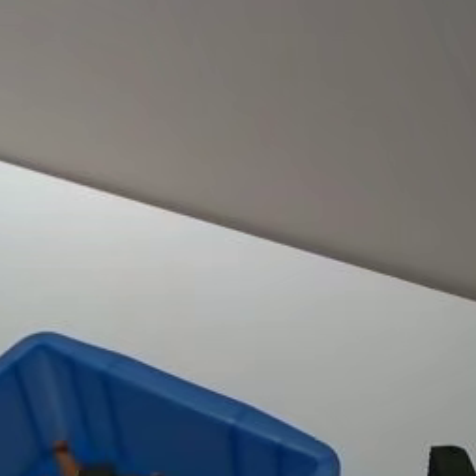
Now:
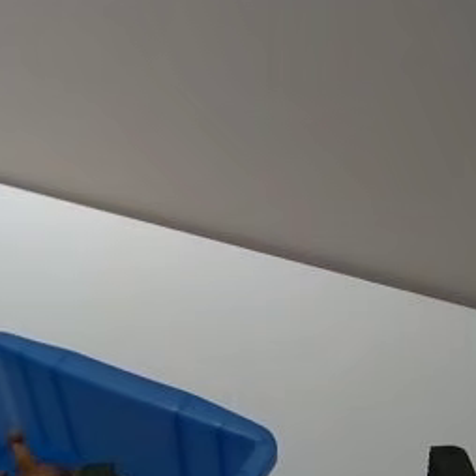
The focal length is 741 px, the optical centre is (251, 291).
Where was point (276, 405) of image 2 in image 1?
[330, 416]
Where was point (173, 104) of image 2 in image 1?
[227, 98]
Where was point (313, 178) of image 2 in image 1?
[372, 180]
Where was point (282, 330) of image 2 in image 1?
[335, 337]
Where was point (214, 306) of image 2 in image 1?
[265, 309]
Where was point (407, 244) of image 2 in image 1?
[469, 250]
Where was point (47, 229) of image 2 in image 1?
[94, 224]
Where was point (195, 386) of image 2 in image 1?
[246, 393]
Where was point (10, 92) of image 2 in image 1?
[59, 83]
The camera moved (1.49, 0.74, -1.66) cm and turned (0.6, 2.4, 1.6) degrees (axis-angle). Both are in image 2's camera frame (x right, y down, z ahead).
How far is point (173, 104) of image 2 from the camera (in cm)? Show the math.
In image 1: (227, 98)
Lens distortion: small
Corrected for the turn = (227, 98) rotated by (-0.6, -2.4, -1.6) degrees = (191, 107)
Parallax in x = 191 − 173 = 18 px
Pixels from centre = 191 − 251 = -60 px
Depth = (focal length × move right − pixels from centre × move ahead) ÷ parallax = (741 × 1.49 − (-60) × (-1.66)) ÷ 18 = (1104.09 − 99.6) ÷ 18 = 1004.49 ÷ 18 = 55.8 cm
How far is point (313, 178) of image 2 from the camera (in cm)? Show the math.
In image 1: (372, 180)
Lens distortion: small
Corrected for the turn = (372, 180) rotated by (-0.6, -2.4, -1.6) degrees = (337, 186)
Parallax in x = 337 − 313 = 24 px
Pixels from centre = 337 − 251 = 86 px
Depth = (focal length × move right − pixels from centre × move ahead) ÷ parallax = (741 × 1.49 − 86 × (-1.66)) ÷ 24 = (1104.09 − (-142.76)) ÷ 24 = 1246.85 ÷ 24 = 52.0 cm
